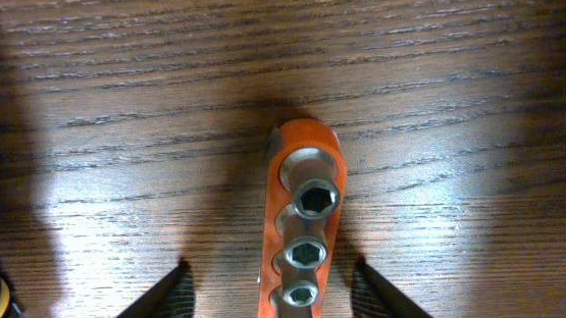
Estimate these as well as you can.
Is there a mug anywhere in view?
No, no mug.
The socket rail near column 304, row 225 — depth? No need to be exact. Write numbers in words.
Six centimetres.
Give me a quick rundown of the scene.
A narrow orange strip with a row of silver metal pieces with hex openings lies on a dark wood-grain surface. Two blurry dark gripper fingertips come in from the bottom edge, one on each side of it. Part of a dark object with a yellow patch shows at the lower left.
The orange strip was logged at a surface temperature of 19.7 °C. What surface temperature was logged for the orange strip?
19.7 °C
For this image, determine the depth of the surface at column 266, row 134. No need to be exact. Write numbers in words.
Seven centimetres.
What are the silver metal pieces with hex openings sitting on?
They're lined up on the orange strip.
